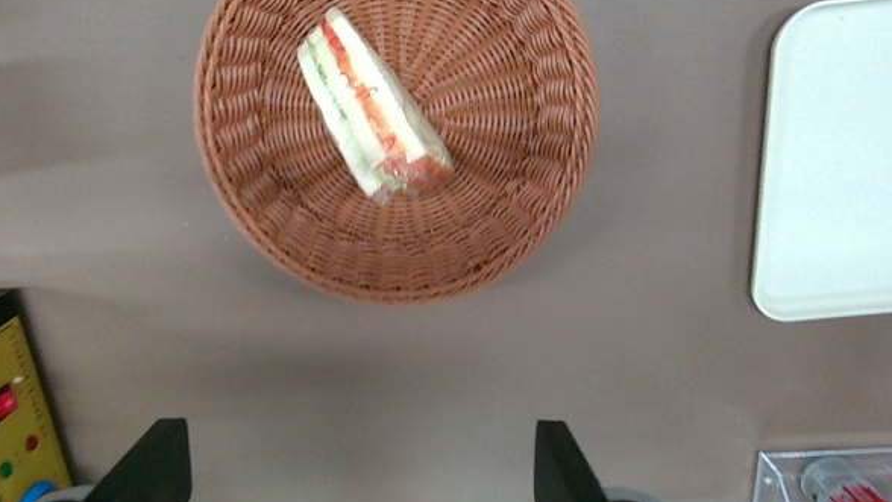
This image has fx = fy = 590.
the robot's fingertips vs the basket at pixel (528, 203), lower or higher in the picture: Lower.
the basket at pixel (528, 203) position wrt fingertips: Right: 4.2 inches; up: 1.2 inches; forward: 12.0 inches.
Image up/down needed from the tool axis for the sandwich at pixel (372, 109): Up.
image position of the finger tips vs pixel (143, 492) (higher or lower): Higher.
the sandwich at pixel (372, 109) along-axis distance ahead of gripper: 9.2 inches.
